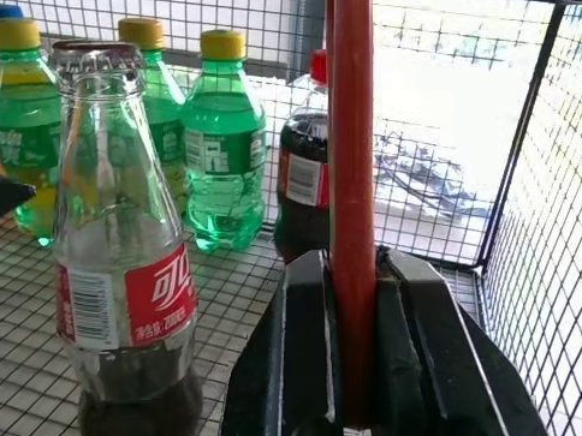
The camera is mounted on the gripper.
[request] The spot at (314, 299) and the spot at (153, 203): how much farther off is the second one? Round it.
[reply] Approximately 11 cm
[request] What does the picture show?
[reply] A black gripper holds a red stick-like object inside a wire mesh enclosure, with a clear bottle with a red label and several green and dark soda bottles standing around it.
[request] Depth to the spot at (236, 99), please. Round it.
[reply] Approximately 32 cm
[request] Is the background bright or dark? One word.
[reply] Bright
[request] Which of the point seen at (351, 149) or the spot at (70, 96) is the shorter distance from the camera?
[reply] The point seen at (351, 149)
